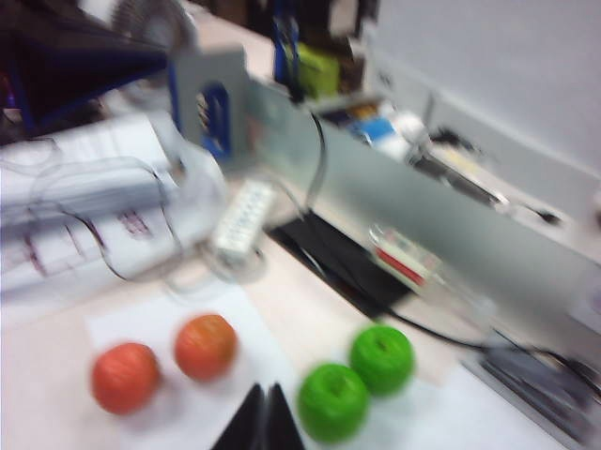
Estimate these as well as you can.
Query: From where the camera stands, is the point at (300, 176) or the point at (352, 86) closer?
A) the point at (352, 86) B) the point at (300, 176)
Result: B)
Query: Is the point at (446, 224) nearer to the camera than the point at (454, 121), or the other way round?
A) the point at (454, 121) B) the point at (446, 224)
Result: B)
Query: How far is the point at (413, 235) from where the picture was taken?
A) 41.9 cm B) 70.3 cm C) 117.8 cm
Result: B)
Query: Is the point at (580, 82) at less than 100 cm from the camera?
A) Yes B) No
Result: A)
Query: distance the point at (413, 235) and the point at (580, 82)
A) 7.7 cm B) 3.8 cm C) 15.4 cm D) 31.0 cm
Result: D)
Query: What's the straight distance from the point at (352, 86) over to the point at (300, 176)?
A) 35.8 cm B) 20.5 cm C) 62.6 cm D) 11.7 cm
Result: A)
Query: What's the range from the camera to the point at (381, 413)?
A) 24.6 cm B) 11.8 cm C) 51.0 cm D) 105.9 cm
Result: C)
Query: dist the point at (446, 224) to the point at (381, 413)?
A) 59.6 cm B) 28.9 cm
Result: B)
